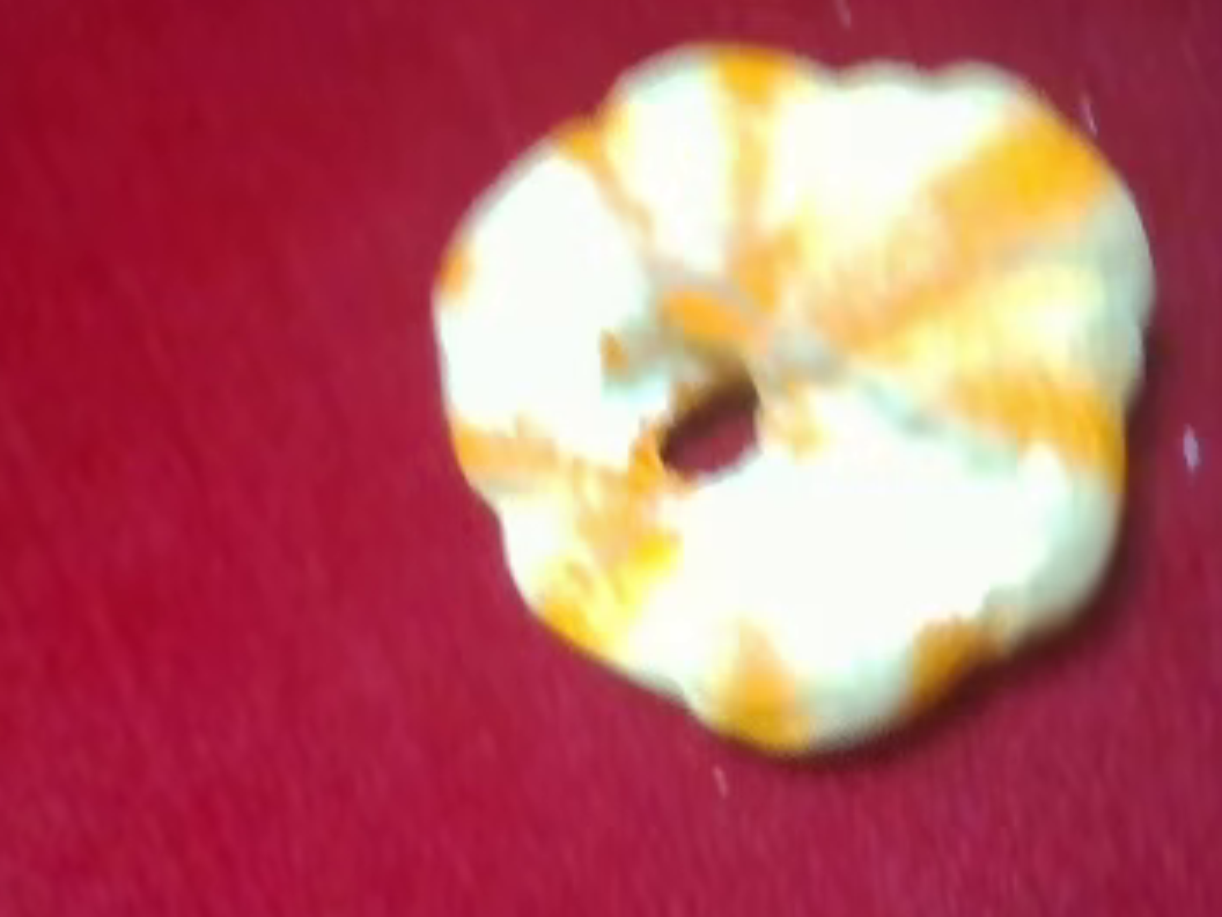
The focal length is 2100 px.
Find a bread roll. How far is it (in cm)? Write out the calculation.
Pixel: (796, 387)
Edge pixels: (438, 375), (1127, 429)
Apparent size = sqrt((1127 - 438)^2 + (429 - 375)^2) = 691 px
Actual size ≈ 10.4 cm
Depth = focal length * actual size / apparent size = 2100 * 10.4 / 691 = 31.6 cm
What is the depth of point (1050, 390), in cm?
30.6
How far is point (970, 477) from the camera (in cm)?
30.7
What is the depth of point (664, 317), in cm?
32.5
